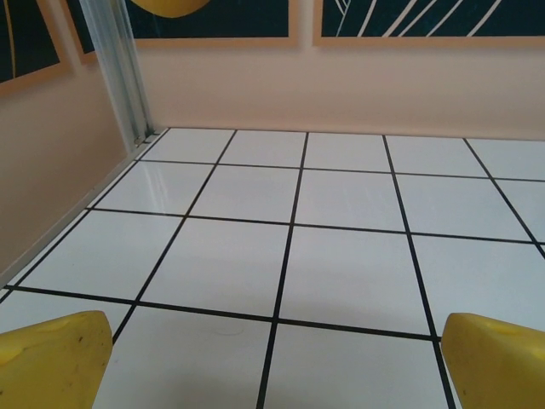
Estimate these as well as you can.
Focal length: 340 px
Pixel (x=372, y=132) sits 0.48m from the camera.
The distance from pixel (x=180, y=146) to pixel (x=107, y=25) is 0.18m.
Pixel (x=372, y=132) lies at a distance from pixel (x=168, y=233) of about 0.33m.
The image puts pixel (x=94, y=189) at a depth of 0.36m.
